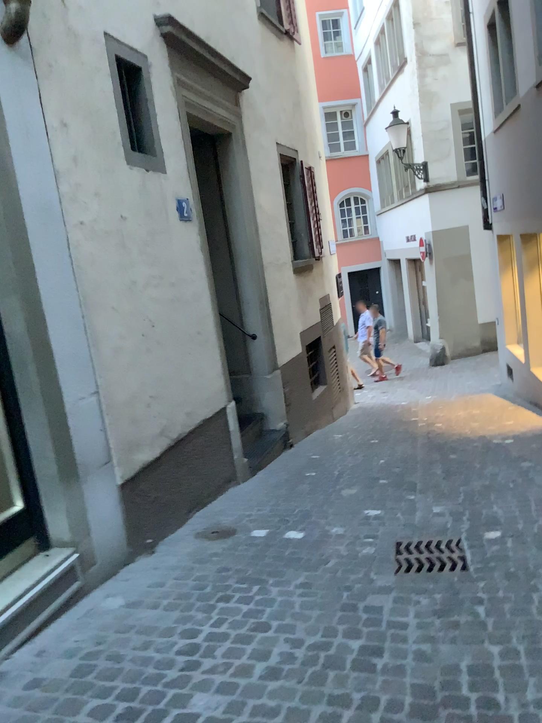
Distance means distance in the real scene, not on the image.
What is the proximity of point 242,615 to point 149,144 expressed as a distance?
3041 mm

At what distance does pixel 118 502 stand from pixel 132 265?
142 cm

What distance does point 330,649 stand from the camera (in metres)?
2.35

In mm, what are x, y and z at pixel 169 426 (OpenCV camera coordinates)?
(-668, 485, 3998)

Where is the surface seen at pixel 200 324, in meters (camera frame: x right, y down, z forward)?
(-0.53, -0.22, 4.61)

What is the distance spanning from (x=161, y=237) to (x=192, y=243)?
0.51m

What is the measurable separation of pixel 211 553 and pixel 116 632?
895 millimetres

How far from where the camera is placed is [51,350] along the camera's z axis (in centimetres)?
286

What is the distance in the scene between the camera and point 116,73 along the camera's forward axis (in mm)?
3756

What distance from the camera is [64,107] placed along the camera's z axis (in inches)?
124

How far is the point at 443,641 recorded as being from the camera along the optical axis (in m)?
2.37

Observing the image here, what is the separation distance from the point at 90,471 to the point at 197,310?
1784 millimetres

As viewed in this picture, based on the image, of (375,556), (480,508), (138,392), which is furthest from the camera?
(480,508)

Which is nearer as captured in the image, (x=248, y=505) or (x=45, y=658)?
(x=45, y=658)

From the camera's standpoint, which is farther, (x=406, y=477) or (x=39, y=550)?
(x=406, y=477)

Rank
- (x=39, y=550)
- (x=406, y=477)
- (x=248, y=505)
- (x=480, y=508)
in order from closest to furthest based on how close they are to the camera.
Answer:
(x=39, y=550), (x=480, y=508), (x=248, y=505), (x=406, y=477)

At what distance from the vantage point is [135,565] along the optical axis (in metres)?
3.27

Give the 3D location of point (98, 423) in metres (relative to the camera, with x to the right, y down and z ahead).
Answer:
(-0.91, 0.37, 3.20)

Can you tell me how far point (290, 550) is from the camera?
341 cm

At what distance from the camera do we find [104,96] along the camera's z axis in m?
3.56

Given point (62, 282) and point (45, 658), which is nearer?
point (45, 658)

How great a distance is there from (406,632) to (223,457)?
2.48 m

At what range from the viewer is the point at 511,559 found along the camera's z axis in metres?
3.09
